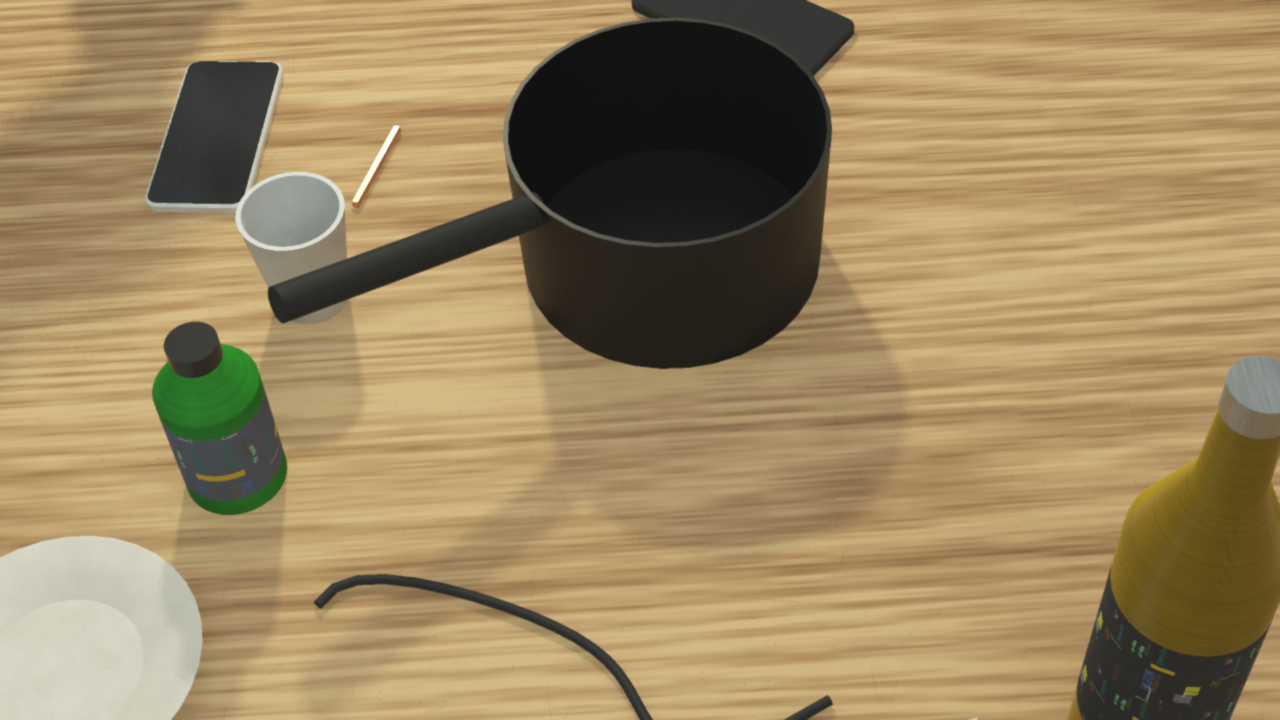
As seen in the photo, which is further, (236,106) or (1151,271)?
(236,106)

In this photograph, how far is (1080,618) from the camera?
3.387 ft

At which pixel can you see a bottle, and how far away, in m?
[1194, 572], 0.811 m

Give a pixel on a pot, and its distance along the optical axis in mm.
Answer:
[643, 173], 1260 mm

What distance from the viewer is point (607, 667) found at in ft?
3.345

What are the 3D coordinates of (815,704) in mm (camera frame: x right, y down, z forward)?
(94, 185, 998)

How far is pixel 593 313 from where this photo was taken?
113.3 centimetres

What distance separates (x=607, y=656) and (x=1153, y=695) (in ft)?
0.974

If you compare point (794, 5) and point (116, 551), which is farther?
point (794, 5)

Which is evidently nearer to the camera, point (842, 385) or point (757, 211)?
point (842, 385)

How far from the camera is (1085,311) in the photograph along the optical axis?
1173mm

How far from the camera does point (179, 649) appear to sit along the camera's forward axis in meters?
1.027

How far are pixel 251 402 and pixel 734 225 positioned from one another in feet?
1.159

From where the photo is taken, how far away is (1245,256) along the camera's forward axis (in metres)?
1.197

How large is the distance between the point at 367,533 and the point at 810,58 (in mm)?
483

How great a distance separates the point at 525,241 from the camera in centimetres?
114.7

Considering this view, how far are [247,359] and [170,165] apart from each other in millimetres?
276

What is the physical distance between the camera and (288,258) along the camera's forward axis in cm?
113.0

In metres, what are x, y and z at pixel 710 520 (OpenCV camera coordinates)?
(0.041, 0.094, 1.083)
